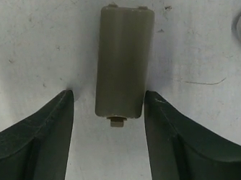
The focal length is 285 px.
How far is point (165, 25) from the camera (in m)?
0.13
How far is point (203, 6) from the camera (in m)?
0.13
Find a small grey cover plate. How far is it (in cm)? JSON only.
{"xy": [124, 62], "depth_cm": 13.3}
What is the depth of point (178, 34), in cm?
13.4
